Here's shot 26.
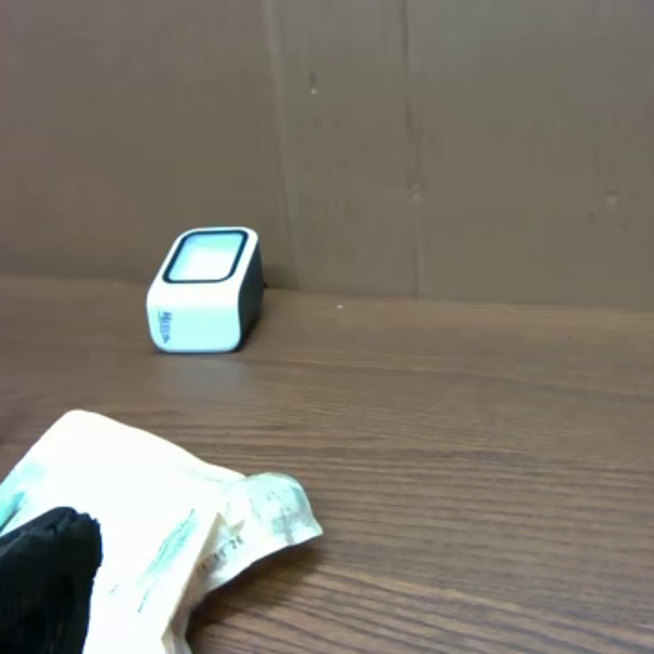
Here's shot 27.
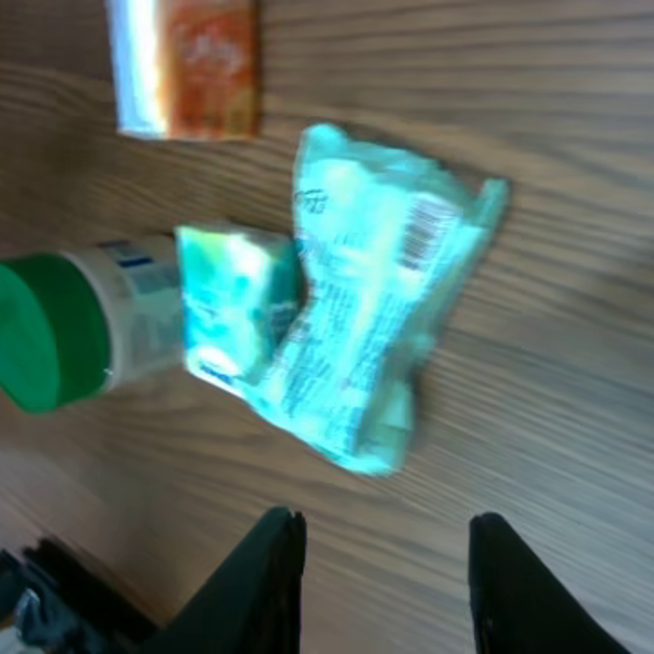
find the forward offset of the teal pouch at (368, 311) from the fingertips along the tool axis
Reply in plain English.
The remaining forward travel before the fingers are even with the teal pouch at (368, 311) is 12.1 centimetres.
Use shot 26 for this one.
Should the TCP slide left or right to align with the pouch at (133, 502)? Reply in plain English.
In the photo, the pouch at (133, 502) is found to the left of the gripper.
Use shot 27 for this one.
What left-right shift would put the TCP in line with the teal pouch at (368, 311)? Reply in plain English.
Compared with the fingertips, the teal pouch at (368, 311) sits off to the side by 1.2 centimetres to the left.
